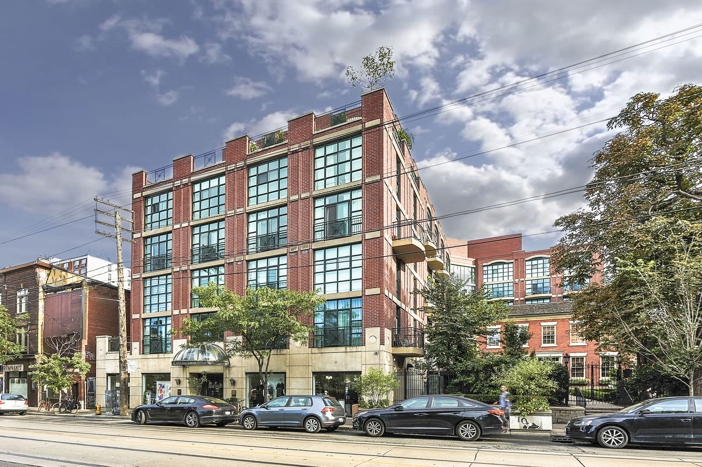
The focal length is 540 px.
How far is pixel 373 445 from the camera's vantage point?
15.5m

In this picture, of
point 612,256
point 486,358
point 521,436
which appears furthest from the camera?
point 486,358

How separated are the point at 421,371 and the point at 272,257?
1156 cm

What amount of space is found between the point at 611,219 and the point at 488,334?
30.5 ft

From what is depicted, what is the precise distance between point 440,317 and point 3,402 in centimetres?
2625

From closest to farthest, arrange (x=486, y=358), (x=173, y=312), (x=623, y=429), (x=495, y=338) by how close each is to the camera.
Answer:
1. (x=623, y=429)
2. (x=486, y=358)
3. (x=173, y=312)
4. (x=495, y=338)

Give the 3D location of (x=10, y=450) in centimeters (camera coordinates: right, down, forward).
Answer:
(-917, 587, 1460)

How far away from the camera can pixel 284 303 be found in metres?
25.1

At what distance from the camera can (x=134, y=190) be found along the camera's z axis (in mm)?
38437

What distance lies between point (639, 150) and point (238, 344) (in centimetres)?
2068

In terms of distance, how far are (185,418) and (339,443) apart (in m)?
9.06

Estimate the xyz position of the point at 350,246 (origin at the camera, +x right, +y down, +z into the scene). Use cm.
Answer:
(-4, 68, 2908)

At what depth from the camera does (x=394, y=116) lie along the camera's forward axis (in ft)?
103

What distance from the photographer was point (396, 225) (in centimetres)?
2719

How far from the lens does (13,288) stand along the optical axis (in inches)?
1803

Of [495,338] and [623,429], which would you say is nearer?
[623,429]

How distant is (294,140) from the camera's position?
3164 cm

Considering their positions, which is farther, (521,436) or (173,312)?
(173,312)

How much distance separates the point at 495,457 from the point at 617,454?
3218 mm

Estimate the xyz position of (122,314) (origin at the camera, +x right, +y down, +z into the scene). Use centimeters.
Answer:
(-1244, 440, 2944)

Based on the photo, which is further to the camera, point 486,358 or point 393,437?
point 486,358

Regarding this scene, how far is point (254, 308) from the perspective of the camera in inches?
986

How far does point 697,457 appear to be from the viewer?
1330 centimetres
